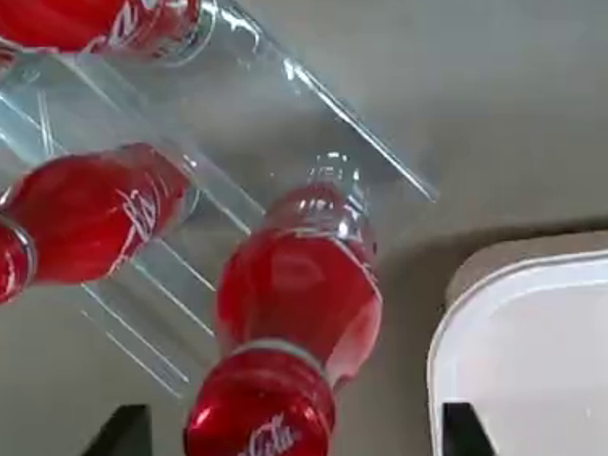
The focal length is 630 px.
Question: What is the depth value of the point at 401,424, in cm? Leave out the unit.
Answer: 47.6

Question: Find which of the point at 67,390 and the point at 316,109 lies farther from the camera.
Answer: point at 67,390

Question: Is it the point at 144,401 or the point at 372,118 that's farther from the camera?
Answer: point at 144,401

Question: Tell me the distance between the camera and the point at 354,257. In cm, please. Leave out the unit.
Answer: 18.5

